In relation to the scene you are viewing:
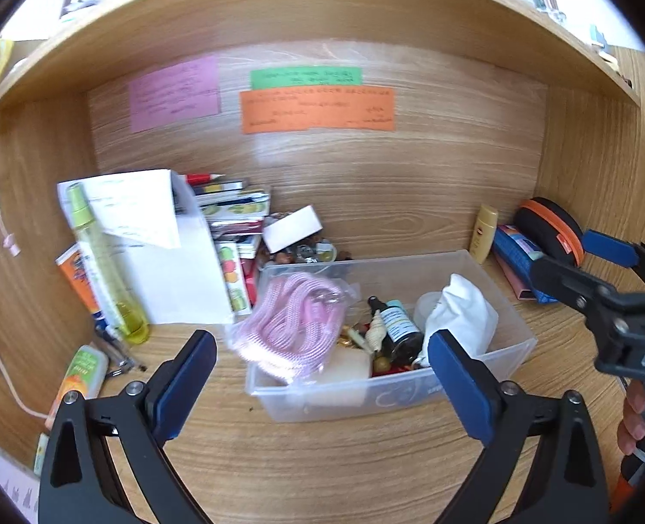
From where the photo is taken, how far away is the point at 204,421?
0.669 feet

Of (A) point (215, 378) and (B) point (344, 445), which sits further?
(A) point (215, 378)

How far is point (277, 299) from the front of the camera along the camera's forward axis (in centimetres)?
22.2

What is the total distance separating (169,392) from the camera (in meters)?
0.064

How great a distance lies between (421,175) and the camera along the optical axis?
367 mm

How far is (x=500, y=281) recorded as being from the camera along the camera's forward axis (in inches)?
14.39

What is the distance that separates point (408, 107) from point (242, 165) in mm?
247

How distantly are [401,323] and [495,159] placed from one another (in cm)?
33.9

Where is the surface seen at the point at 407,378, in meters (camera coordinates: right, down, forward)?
(0.062, 0.085, 0.172)

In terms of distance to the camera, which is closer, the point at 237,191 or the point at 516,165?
the point at 237,191

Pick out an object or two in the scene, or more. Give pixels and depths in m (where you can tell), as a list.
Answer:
- white jar (426, 307)
- white cloth (461, 311): 0.206 m
- yellow-green bottle (103, 264): 0.225 m
- bag (293, 320): 0.207 m
- clear plastic bin (409, 393)
- dark dropper bottle (398, 324): 0.236 m

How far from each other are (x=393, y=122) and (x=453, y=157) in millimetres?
114

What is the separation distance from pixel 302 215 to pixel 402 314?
16.3 centimetres

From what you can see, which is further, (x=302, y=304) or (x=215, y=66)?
(x=215, y=66)

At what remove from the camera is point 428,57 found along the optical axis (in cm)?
26.5

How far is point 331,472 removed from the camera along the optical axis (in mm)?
169

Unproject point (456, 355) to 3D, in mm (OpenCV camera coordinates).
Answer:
(50, 35, 84)

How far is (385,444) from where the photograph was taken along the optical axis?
0.188 m
